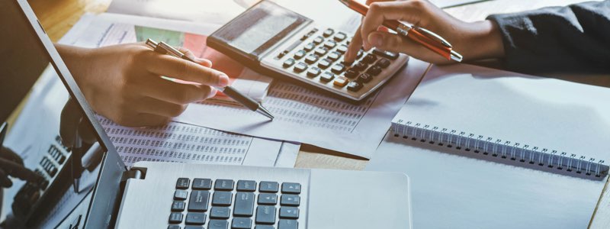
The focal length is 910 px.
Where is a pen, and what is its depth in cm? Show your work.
Pixel: (226, 89)
Endpoints: (148, 39), (273, 117)
Apparent span = sqrt((273 - 148)**2 + (117 - 39)**2) = 147 px
Actual span ~ 13.0 cm
Distance = focal length * actual span / apparent span = 910 * 13.0 / 147 = 80.5 cm
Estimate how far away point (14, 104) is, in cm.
61.2
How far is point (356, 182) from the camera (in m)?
0.685
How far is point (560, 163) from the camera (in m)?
0.717
